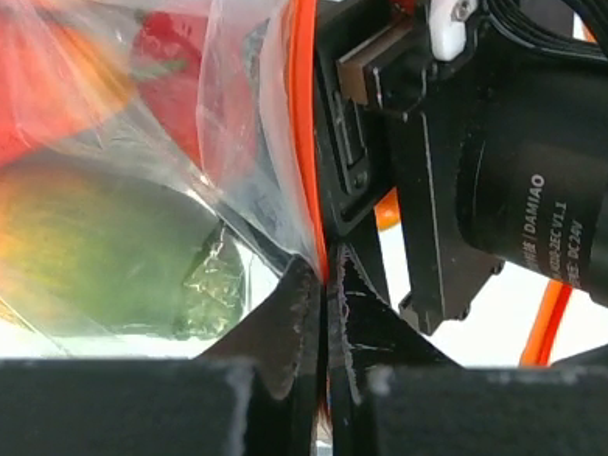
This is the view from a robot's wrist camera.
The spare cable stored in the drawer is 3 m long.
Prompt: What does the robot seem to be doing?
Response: Gripping the edge of a clear bag

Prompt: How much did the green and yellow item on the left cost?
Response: The photo can't show its price.

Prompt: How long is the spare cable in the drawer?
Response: 3 m

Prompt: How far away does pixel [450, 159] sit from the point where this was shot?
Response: Around 0.131 m.

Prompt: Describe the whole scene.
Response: Dark gripper jaws at the bottom are closed on the orange edge of a clear plastic bag. On the left, a rounded green and yellow item and some red and orange items can be seen by or through the plastic. On the right is black robot hardware with a cylindrical motor and cables, against a bright white background.

